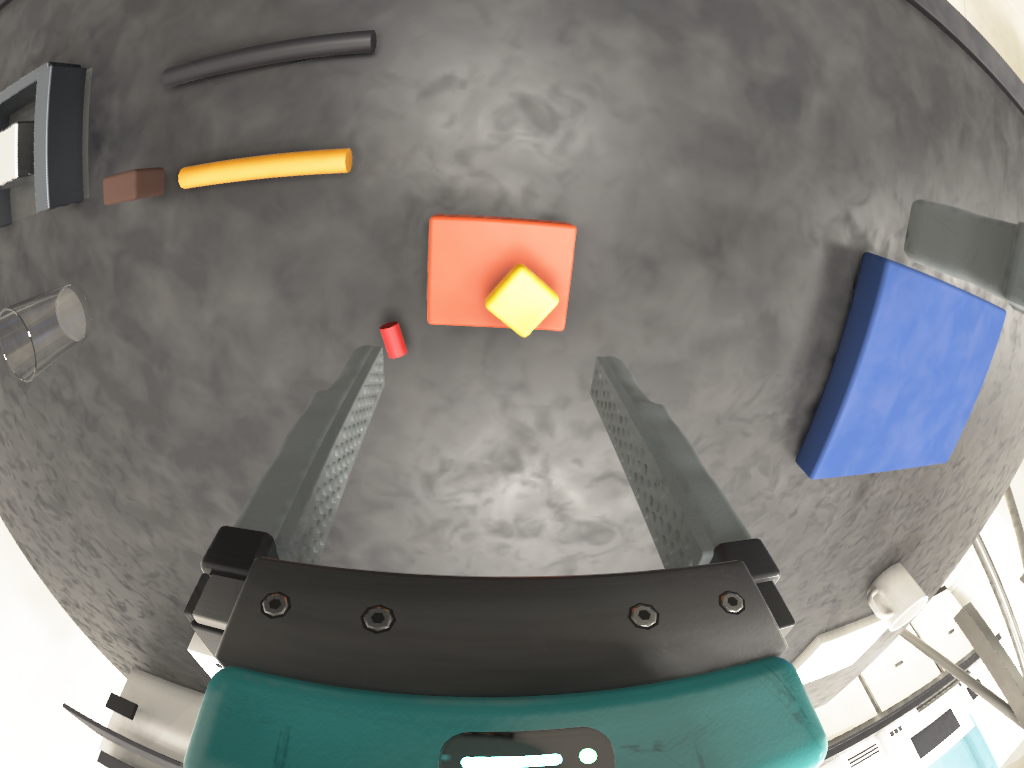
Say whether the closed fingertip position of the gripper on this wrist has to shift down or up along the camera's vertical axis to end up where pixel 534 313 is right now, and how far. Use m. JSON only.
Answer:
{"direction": "up", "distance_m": 0.037}

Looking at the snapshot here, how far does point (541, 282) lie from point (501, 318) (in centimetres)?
3.2

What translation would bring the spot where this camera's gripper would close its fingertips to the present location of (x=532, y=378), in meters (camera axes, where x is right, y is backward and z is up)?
(0.024, -0.156, -0.001)

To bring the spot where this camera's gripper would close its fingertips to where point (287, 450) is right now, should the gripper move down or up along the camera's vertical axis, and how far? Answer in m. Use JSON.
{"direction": "down", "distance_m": 0.021}

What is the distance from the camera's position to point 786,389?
34.4 cm

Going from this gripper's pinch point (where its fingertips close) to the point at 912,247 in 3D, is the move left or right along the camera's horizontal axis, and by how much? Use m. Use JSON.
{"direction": "right", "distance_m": 0.116}

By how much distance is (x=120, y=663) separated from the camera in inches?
23.37

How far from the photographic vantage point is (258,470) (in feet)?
1.143

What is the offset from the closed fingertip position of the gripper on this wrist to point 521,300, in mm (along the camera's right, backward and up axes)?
(14, -90, 44)

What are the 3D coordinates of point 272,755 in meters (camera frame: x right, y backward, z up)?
(-0.026, -0.031, -0.040)

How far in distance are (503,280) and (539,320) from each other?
0.033 meters

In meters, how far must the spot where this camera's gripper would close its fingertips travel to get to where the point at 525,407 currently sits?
0.169

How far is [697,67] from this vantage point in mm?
226

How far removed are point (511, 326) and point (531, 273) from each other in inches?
1.36

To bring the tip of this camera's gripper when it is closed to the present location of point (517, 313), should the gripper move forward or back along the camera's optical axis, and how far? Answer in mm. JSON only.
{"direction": "forward", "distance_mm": 94}

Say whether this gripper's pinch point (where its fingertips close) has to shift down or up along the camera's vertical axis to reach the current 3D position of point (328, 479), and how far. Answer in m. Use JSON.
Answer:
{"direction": "down", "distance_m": 0.028}

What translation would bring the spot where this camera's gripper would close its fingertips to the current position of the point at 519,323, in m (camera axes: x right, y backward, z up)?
(0.013, -0.096, 0.031)

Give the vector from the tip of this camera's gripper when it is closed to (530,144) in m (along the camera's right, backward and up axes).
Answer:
(0.020, -0.082, 0.146)

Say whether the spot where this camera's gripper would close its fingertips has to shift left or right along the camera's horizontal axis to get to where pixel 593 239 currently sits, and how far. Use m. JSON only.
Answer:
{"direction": "right", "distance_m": 0.063}

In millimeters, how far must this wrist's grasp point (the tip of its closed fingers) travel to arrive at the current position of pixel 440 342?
147
